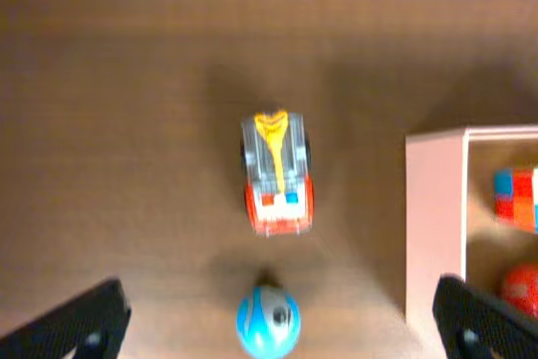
**Question:** The blue ball at (268, 315) within 120 mm of the fingers' ends? Yes or no?
**Answer:** No.

